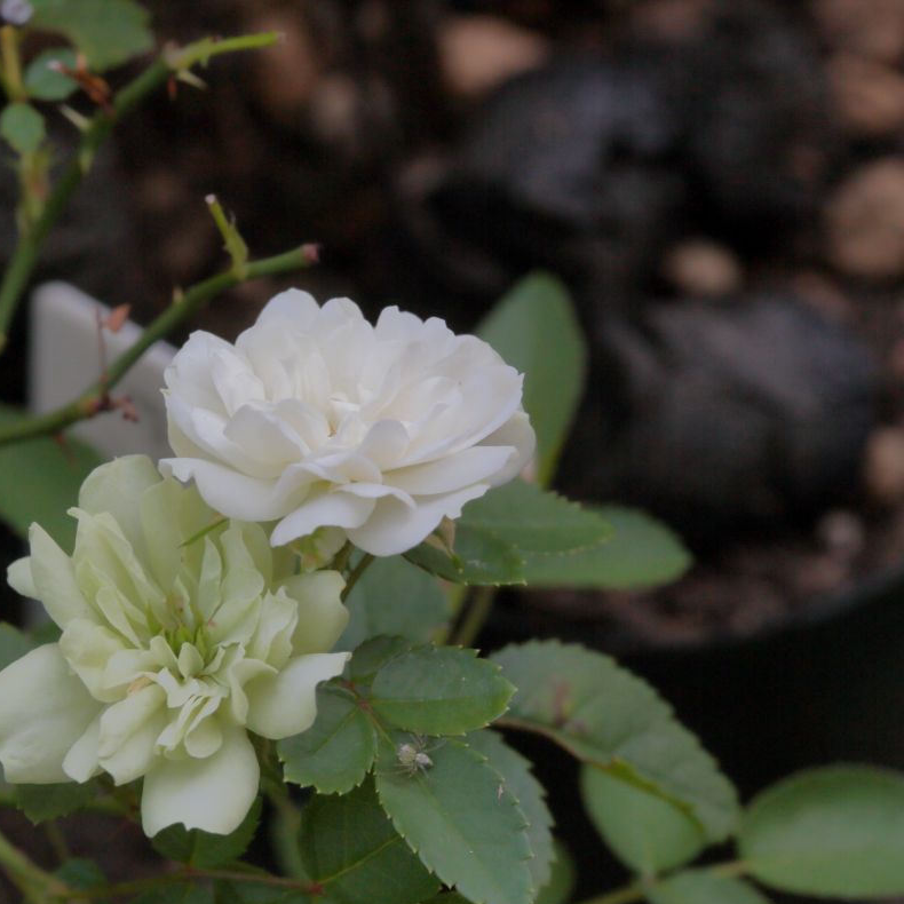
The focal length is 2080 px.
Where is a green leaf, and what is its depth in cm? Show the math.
Pixel: (616, 728)
Endpoints: (504, 648), (737, 813)
Apparent size = sqrt((737 - 504)**2 + (813 - 648)**2) = 286 px
Physical size ~ 3.5 cm
Distance from the camera = focal length * physical size / apparent size = 2080 * 3.5 / 286 = 25.5 cm
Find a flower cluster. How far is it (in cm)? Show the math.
Pixel: (222, 550)
Endpoints: (41, 782), (441, 324)
Apparent size = sqrt((441 - 41)**2 + (782 - 324)**2) = 608 px
Physical size ~ 5.9 cm
Distance from the camera = focal length * physical size / apparent size = 2080 * 5.9 / 608 = 20.2 cm
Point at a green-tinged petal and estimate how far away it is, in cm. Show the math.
Pixel: (36, 715)
Endpoints: (23, 782), (50, 644)
Apparent size = sqrt((50 - 23)**2 + (782 - 644)**2) = 141 px
Physical size ~ 1.4 cm
Distance from the camera = focal length * physical size / apparent size = 2080 * 1.4 / 141 = 20.7 cm
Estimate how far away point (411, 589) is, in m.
0.26
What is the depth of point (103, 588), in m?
0.20
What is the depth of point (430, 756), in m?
0.21
